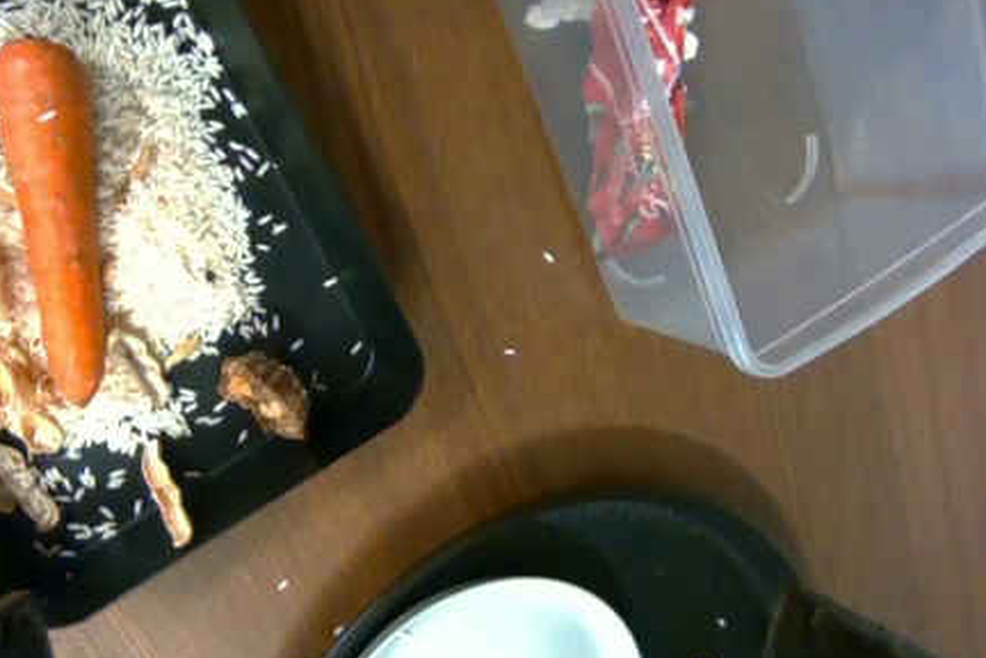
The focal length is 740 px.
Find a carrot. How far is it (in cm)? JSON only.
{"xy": [39, 78], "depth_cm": 24.9}
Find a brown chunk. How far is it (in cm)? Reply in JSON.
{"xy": [263, 387], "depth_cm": 30.7}
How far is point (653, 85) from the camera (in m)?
0.26
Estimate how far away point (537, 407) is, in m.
0.38
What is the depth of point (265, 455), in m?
0.32
